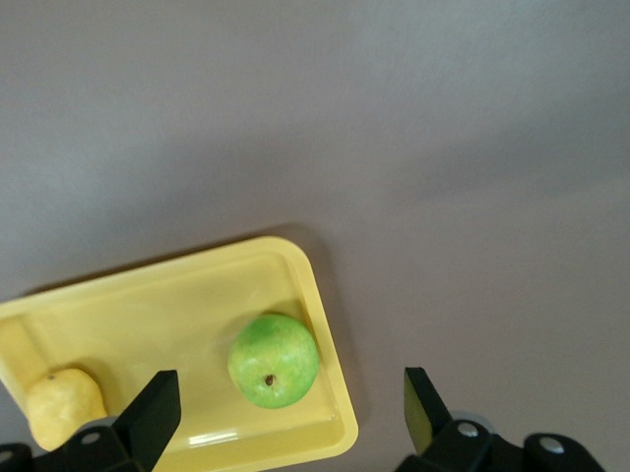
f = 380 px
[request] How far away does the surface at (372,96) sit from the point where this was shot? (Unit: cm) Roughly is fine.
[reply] roughly 32 cm
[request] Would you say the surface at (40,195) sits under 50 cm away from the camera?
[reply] yes
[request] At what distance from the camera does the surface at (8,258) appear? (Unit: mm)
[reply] roughly 365 mm
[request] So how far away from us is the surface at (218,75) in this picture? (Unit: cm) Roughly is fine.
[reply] roughly 31 cm
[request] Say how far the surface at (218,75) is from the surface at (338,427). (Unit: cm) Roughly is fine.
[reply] roughly 37 cm
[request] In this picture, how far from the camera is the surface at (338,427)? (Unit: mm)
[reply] roughly 416 mm
